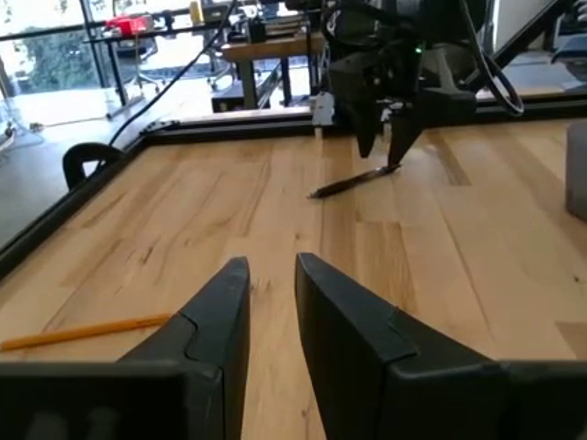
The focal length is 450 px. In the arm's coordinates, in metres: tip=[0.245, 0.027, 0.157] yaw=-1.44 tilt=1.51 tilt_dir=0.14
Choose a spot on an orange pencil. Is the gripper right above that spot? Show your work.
Orange pencil: at (103, 329)
Spot straight below the gripper: below the picture
Error right in the picture ≈ -0.132 m
Error up in the picture ≈ 0.198 m
Picture right, in the arm's axes = (cos(yaw), sin(yaw)) = (cos(-1.44), sin(-1.44)) = (0.130, -0.991)
Picture up, in the arm's axes = (-sin(yaw), cos(yaw)) = (0.991, 0.130)
Move = error right * picture right + error up * picture up = -0.132 * (0.130, -0.991) + 0.198 * (0.991, 0.130) = (0.179, 0.157) m
Target = tip + move = (0.245, 0.027) + (0.179, 0.157) = (0.424, 0.184) m
Distance to move = sqrt(0.179^2 + 0.157^2) = 0.238 m
Lined up (within 0.02 m)? 0.238 >= 0.02, so no
